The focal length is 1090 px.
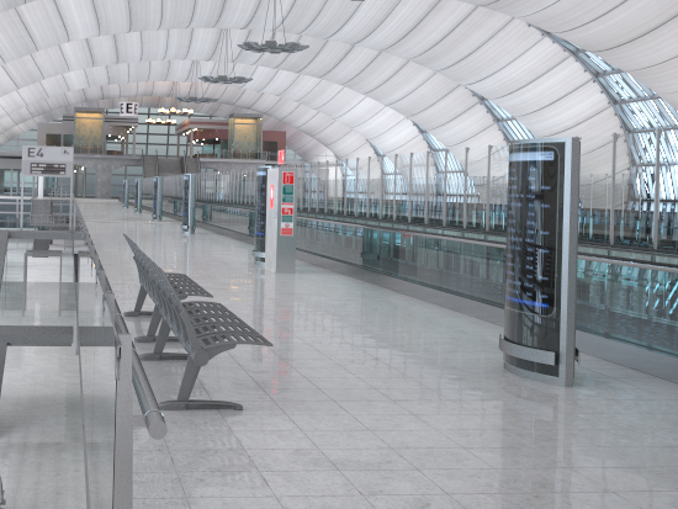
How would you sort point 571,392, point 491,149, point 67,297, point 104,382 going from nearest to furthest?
point 104,382 → point 571,392 → point 491,149 → point 67,297

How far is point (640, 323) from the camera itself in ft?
31.6

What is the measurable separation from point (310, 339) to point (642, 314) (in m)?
3.02

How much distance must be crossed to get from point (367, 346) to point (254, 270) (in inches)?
364

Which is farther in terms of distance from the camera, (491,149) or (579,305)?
(491,149)

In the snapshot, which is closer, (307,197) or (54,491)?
(54,491)

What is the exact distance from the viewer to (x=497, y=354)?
10097 mm

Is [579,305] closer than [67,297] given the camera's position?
Yes

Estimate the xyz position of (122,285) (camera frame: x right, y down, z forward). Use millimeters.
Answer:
(-3101, 447, 15523)

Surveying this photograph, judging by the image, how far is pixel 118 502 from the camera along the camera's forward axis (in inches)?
100

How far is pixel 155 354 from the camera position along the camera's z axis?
8908mm

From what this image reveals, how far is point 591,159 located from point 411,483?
9.06 metres

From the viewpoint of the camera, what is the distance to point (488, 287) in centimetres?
1294

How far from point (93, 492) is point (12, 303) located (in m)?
49.8

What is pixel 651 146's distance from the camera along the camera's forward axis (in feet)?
40.8

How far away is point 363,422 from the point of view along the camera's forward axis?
271 inches

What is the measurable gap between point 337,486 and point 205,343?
2121 mm

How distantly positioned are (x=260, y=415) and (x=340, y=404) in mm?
695

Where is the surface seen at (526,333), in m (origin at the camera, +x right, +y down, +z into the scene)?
(1.46, 0.61, 8.79)

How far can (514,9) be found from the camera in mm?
54169

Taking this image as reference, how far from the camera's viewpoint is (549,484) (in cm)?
561

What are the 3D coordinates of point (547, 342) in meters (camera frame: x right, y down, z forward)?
(1.58, 0.66, 8.60)

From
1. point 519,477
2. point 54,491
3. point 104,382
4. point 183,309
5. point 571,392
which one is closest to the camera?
point 104,382
